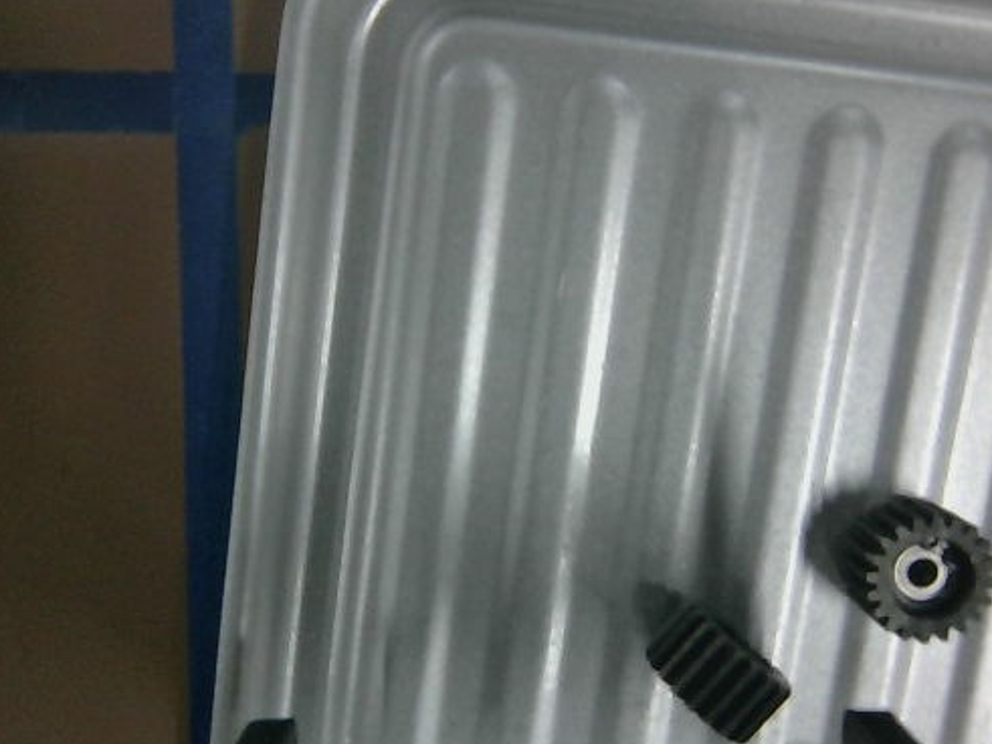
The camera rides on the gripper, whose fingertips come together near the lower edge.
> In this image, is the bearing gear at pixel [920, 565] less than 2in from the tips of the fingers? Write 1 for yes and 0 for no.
0
